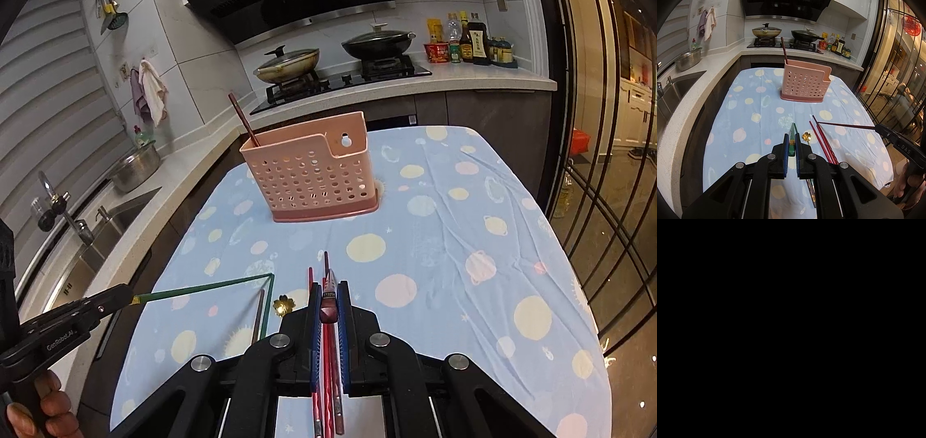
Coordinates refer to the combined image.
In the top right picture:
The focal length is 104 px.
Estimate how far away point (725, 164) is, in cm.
19.9
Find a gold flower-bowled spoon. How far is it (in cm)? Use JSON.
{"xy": [806, 136], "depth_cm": 29.8}
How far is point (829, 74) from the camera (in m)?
0.39
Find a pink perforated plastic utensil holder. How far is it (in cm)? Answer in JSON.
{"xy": [805, 84], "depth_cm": 36.5}
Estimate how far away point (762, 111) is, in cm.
34.7
